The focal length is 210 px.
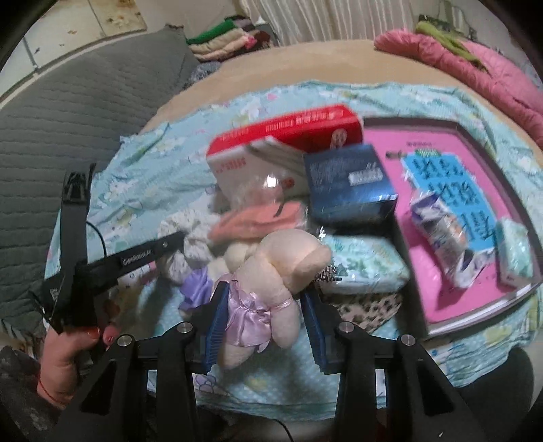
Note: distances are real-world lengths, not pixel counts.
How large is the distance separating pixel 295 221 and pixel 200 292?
0.10 metres

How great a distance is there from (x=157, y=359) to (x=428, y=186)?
29.6 centimetres

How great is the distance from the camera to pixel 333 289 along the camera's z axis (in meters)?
0.14

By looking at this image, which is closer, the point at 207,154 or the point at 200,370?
the point at 200,370

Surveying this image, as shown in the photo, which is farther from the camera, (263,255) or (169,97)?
(169,97)

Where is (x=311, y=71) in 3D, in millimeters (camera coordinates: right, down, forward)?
(149, -546, 545)

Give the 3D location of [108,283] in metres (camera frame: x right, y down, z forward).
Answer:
(-0.127, 0.040, 0.128)

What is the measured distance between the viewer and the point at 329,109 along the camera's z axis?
204 millimetres

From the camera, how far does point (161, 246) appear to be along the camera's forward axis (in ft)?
0.56

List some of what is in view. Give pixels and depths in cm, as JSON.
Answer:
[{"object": "plush bear", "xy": [271, 271], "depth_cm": 10.7}]

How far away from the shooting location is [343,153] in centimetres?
18.1

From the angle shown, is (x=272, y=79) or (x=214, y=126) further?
(x=272, y=79)

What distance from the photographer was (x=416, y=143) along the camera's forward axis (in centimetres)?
24.2

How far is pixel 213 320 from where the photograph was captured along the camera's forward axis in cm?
8.3

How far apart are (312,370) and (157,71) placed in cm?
141.9

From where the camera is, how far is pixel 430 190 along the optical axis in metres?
0.20

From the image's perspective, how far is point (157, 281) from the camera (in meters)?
0.23

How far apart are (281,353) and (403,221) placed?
6.96 inches
